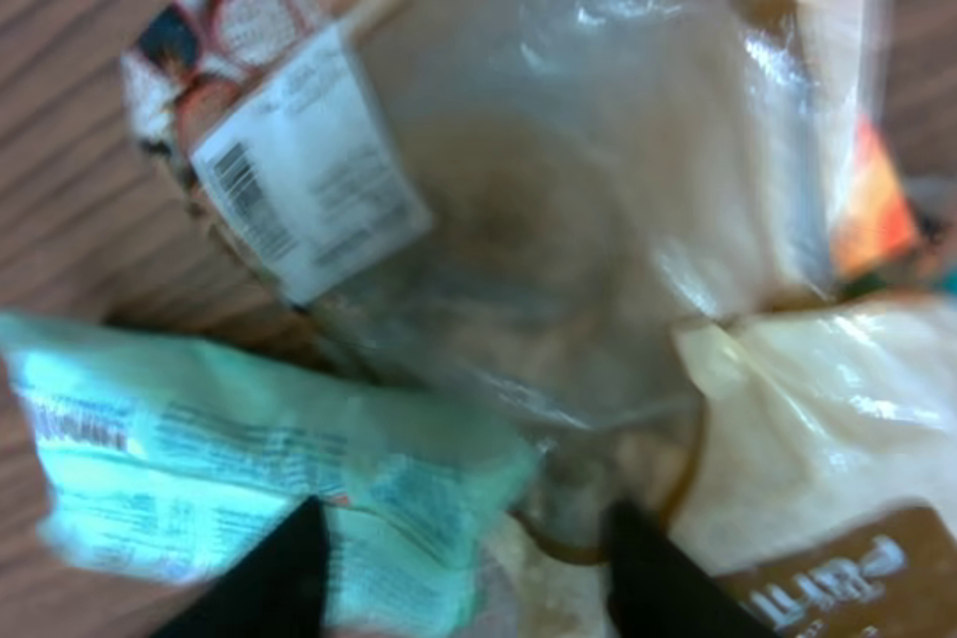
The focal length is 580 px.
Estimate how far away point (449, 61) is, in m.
0.094
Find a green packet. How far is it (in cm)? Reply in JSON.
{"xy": [195, 433], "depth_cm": 13.5}
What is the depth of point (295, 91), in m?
0.103
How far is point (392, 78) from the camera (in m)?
0.095
